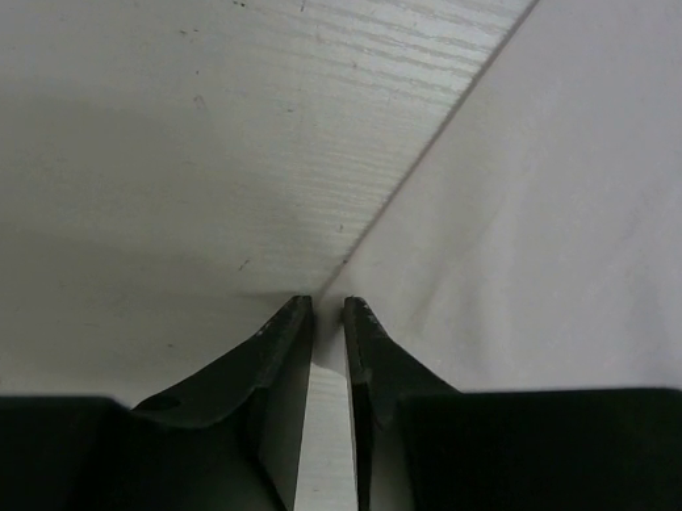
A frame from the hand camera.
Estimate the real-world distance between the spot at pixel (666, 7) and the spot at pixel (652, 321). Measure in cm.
10.5 cm
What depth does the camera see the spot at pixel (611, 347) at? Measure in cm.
18.4 cm
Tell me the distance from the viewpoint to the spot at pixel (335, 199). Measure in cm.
14.7 cm
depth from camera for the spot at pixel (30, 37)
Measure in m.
0.120 m
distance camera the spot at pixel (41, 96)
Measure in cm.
12.4 cm
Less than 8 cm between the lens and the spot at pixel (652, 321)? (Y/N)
N
